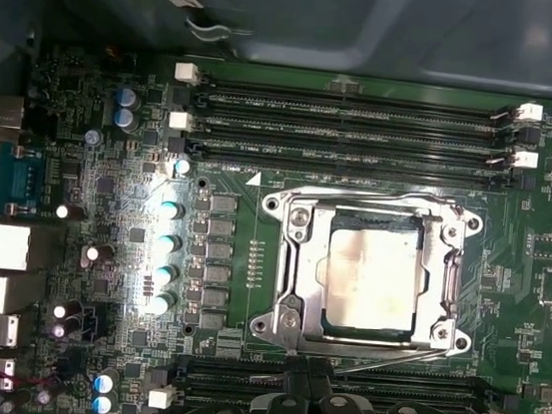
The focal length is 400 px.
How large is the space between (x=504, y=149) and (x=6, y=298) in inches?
8.62

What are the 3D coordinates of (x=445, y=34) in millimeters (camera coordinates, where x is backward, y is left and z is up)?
(-146, -63, 64)

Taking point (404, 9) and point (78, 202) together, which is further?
point (78, 202)

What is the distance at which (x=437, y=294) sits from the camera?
6.97 inches

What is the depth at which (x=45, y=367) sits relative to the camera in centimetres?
17.6

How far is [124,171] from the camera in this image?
18.1 centimetres

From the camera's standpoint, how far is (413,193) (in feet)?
0.602

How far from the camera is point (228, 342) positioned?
7.10 inches

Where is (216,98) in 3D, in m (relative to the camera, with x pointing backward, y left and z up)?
(-0.180, 0.027, 0.049)

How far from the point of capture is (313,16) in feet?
0.491

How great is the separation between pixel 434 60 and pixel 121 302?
17.4 centimetres

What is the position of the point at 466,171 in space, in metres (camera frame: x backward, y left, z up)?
(-0.184, -0.090, 0.017)

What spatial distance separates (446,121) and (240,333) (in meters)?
0.138

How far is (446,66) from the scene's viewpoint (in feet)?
0.563

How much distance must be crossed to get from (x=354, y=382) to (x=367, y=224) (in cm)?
7.3

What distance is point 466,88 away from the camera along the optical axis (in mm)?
187

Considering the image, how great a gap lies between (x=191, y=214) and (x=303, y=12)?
0.096 metres

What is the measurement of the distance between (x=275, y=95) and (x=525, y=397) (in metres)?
0.187

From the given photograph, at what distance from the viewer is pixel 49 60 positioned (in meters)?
0.182

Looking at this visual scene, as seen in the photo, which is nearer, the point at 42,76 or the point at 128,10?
the point at 128,10

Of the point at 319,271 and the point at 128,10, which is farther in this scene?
the point at 319,271
